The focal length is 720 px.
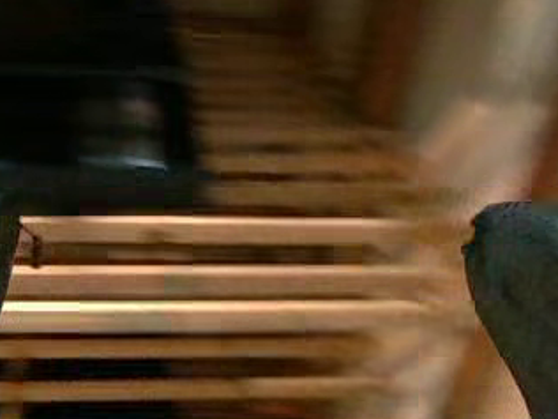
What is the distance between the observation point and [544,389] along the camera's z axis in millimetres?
91

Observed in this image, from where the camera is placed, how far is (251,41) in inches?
33.21

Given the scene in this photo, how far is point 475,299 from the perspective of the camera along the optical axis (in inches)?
4.27

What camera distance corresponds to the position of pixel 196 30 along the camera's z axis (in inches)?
32.61

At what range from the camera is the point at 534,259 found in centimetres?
9.0

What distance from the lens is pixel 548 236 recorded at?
0.289 ft
